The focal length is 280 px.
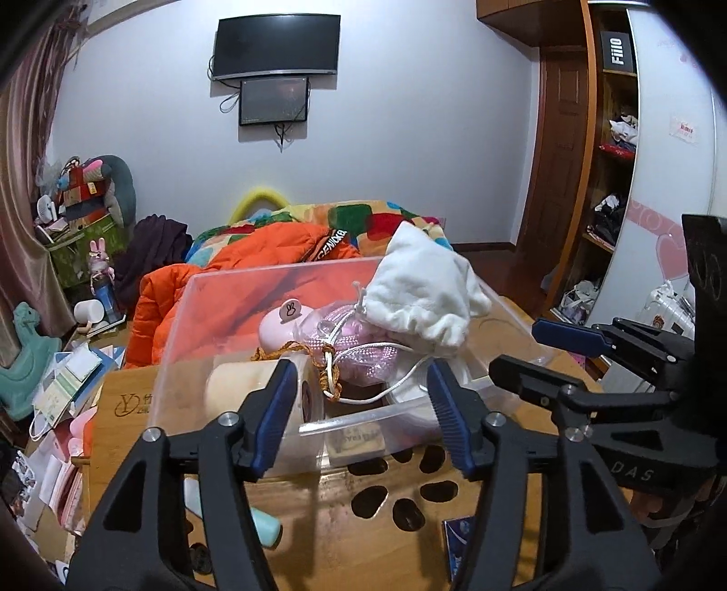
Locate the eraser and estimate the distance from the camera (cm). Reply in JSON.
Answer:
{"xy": [354, 438], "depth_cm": 13.9}

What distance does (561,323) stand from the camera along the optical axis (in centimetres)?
15.2

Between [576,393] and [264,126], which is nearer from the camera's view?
[576,393]

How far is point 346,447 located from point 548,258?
2.393m

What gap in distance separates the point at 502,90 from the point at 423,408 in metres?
2.464

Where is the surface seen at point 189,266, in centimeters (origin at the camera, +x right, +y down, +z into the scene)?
(-28.2, -4.4, 38.6)

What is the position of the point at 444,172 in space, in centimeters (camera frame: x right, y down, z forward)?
(59.3, -89.6, 187.0)

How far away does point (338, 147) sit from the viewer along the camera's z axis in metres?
1.575

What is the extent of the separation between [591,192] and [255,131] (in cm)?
191.3

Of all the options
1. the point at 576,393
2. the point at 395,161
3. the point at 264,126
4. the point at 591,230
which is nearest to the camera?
the point at 576,393

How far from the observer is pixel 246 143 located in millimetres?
1380

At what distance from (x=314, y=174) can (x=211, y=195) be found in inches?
26.19

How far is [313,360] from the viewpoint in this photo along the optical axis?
16.7 cm

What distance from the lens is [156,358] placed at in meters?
0.256

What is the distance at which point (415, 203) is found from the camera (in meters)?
1.952

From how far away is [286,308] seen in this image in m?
0.219

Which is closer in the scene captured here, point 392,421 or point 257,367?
point 392,421

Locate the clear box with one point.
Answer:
(181,358)

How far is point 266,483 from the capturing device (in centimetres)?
14.9
